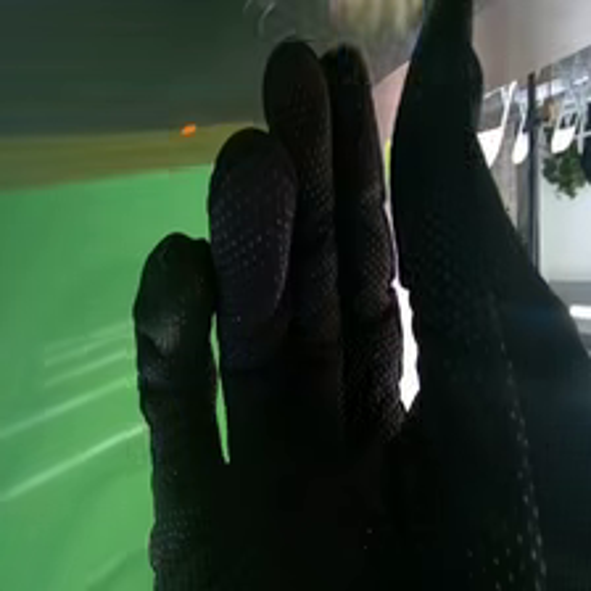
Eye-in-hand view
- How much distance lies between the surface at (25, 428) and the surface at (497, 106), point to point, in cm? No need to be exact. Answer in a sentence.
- The direct distance between the surface at (25, 428) and the surface at (497, 106) works out to 278 cm.
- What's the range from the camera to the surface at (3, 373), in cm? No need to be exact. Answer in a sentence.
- The depth of the surface at (3, 373) is 89 cm.
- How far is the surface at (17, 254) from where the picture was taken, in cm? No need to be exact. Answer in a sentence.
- The estimated depth of the surface at (17, 254) from the camera is 90 cm.
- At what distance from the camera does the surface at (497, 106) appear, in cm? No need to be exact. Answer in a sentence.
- The distance from the camera to the surface at (497, 106) comes out to 214 cm.
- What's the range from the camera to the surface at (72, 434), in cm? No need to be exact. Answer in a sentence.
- The distance between the lens and the surface at (72, 434) is 98 cm.
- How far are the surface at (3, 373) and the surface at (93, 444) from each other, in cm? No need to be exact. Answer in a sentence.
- Taking depth into account, the surface at (3, 373) and the surface at (93, 444) are 27 cm apart.
